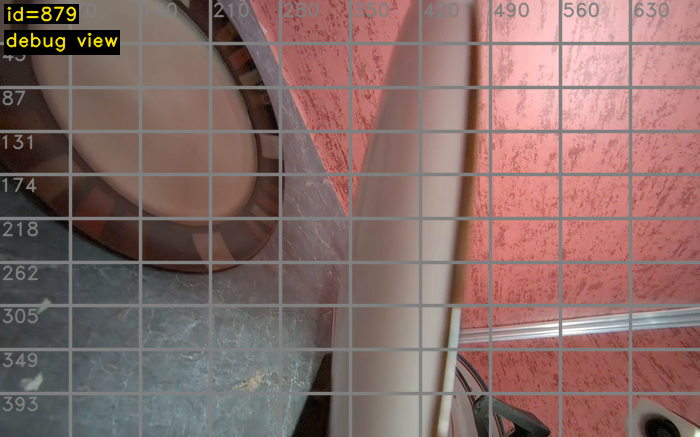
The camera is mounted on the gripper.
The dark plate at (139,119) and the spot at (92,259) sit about 8.4 centimetres from each other.
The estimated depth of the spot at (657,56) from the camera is 35.3 centimetres.
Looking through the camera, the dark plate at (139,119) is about 16.8 centimetres away.
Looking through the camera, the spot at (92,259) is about 13.8 centimetres away.
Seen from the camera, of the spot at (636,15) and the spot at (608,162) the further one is the spot at (608,162).
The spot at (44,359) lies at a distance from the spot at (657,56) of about 66.4 centimetres.
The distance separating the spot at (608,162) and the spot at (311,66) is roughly 54.0 centimetres.
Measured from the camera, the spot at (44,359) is 11.6 centimetres away.
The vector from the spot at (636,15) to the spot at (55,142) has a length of 58.5 centimetres.
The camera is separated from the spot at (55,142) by 11.9 centimetres.
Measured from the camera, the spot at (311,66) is 41.3 centimetres away.
